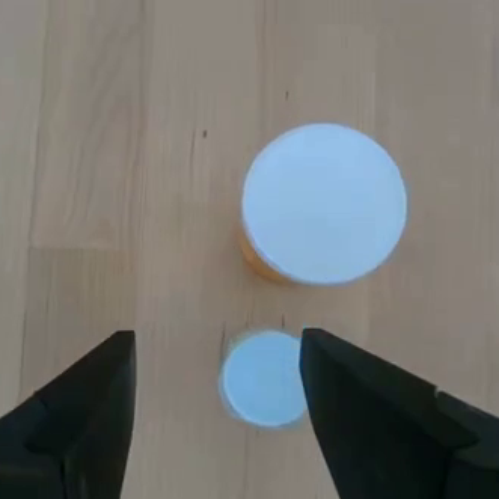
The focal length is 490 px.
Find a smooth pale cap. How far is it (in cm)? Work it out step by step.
Location: (324, 195)
Edge pixels: (243, 204), (406, 204)
Size in pixels = 406 − 243 = 163 px
Real size ≈ 4.3 cm
Depth = focal length × real size / size in pixels = 490 × 4.3 / 163 = 12.9 cm
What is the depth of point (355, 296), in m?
0.193
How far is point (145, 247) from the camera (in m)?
0.202
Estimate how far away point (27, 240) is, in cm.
20.7
